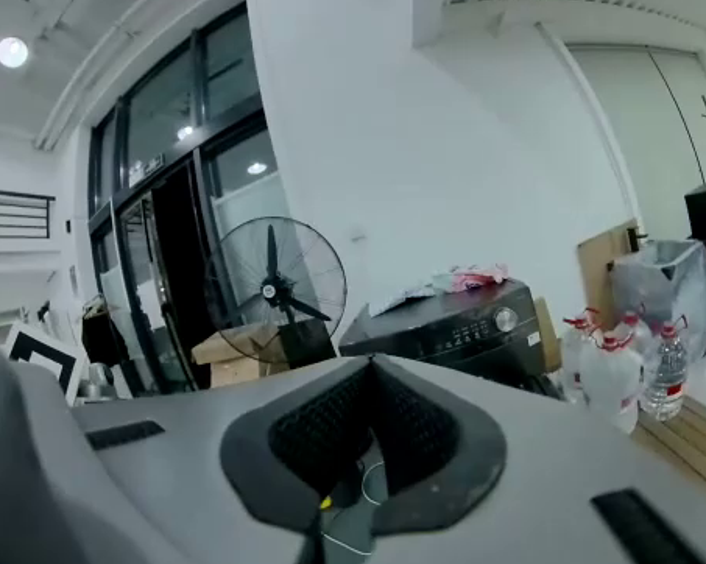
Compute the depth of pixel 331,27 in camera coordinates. 1.17 m
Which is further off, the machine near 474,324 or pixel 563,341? pixel 563,341
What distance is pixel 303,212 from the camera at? 1.43 m
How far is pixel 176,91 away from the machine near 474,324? 3.49 m
